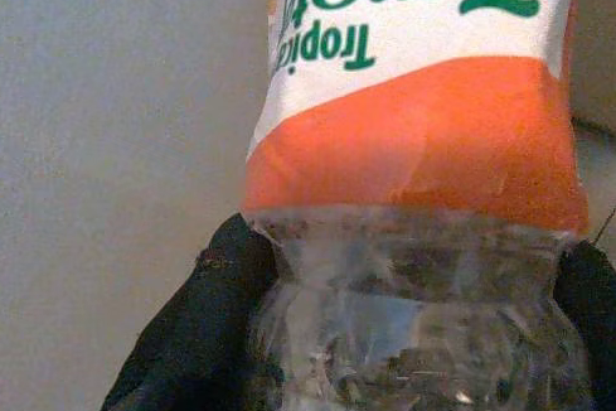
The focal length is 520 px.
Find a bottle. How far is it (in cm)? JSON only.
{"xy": [415, 194], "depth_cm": 6.2}
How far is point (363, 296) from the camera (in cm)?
6.7
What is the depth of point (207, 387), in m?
0.06
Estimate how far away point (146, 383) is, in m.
0.06
